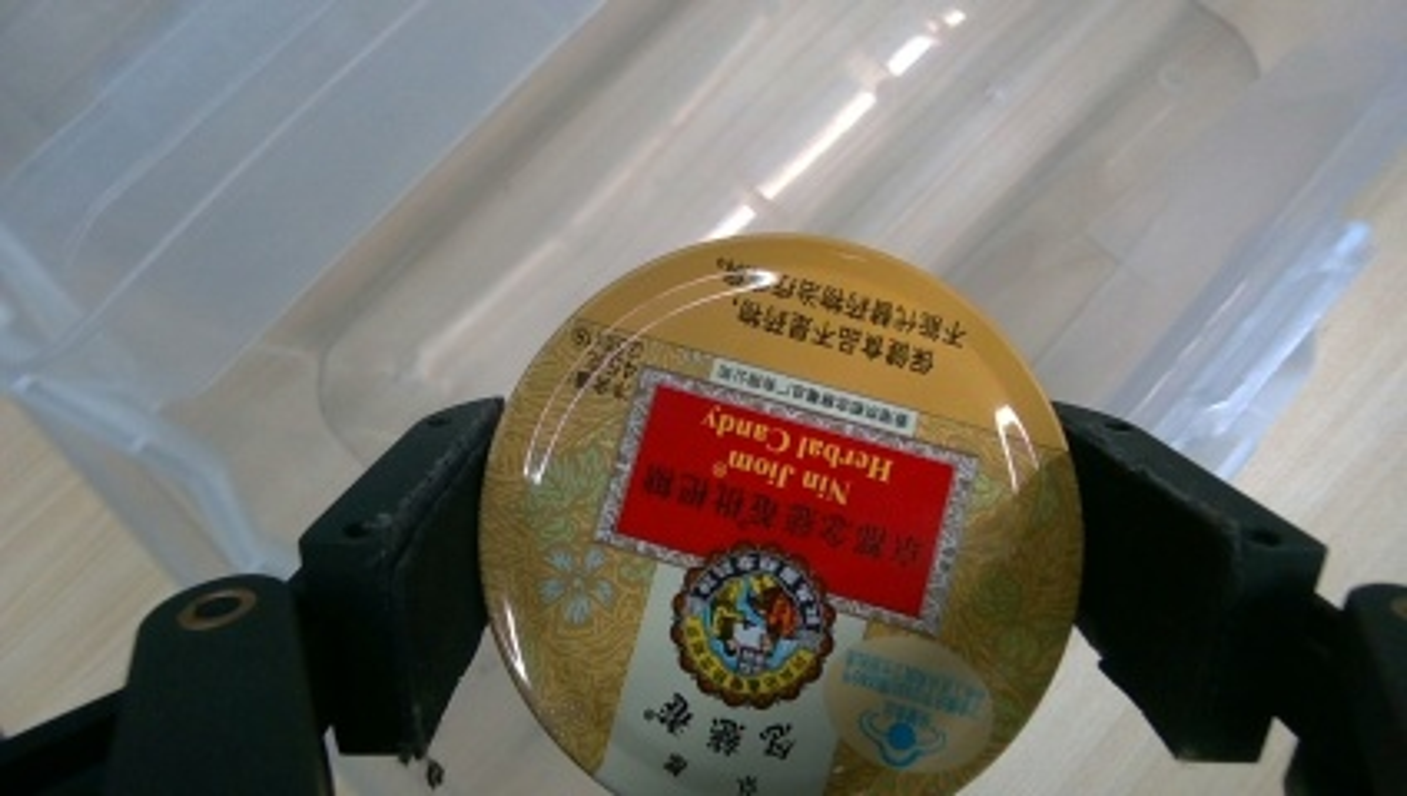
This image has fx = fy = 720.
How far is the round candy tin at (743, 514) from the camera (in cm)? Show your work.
Actual size ≈ 6.6 cm
Edges: (482, 514), (1076, 514)
Size in pixels = 1076 − 482 = 594 px
Distance = focal length × actual size / size in pixels = 720 × 6.6 / 594 = 8.0 cm
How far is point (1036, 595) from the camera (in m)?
0.078
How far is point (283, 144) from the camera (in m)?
0.250
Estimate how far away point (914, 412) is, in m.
0.079
